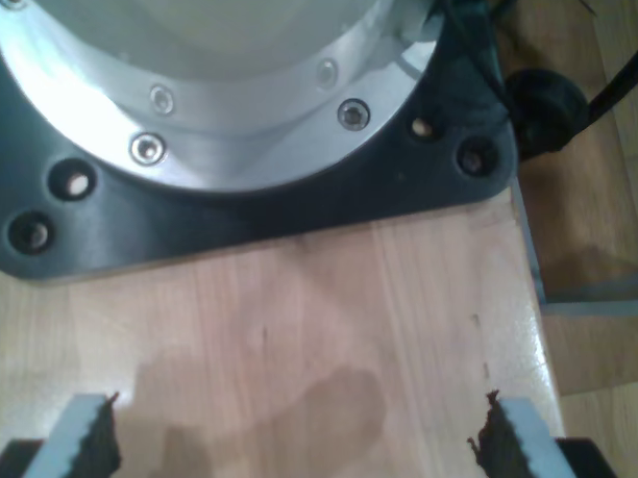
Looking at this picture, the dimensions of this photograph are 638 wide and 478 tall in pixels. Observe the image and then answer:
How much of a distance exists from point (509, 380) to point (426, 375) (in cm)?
2.3

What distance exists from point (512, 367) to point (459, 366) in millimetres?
15

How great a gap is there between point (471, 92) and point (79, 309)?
124 millimetres

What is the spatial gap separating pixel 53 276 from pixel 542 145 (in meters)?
0.141

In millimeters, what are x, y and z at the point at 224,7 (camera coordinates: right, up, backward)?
(-12, 29, -80)

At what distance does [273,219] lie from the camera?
0.532ft

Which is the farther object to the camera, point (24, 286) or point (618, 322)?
point (618, 322)

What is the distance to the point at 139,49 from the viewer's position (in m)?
0.091

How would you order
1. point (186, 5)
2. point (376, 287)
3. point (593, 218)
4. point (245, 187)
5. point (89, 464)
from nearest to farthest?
point (186, 5), point (89, 464), point (245, 187), point (376, 287), point (593, 218)

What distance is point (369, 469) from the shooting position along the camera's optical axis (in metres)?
0.175

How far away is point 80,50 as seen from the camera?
99 mm

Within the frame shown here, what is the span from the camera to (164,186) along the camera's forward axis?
0.536 ft

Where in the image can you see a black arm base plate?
(253, 210)

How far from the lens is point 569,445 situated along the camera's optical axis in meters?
0.118

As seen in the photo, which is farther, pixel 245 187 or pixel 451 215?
pixel 451 215

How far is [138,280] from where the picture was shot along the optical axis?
17.5 cm

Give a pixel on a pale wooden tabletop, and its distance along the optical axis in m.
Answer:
(326, 320), 0.177 m

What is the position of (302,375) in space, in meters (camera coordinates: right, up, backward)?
(-0.004, -0.038, -0.176)

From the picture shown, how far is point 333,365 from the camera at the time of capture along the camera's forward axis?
176 mm
